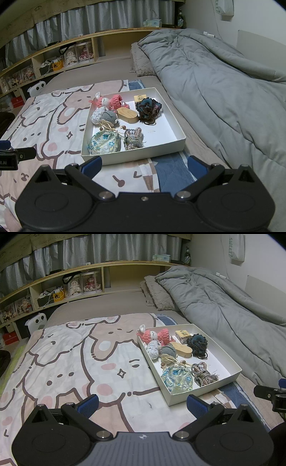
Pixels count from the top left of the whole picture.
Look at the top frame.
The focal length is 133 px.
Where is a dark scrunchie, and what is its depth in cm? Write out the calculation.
Position in the image: (148, 106)
Endpoints: (140, 121), (152, 98)
Span in the image = sqrt((152 - 140)^2 + (121 - 98)^2) = 26 px
Actual span ≈ 8.4 cm
Distance = focal length * actual span / span in the image = 133 * 8.4 / 26 = 43.0 cm
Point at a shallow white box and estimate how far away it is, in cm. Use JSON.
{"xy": [135, 155], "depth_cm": 31.1}
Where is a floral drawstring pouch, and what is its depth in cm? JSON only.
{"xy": [103, 142], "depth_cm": 34.4}
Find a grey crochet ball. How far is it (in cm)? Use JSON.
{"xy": [109, 116], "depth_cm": 40.2}
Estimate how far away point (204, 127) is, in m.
0.396
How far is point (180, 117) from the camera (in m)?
0.488
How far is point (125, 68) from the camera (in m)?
0.959
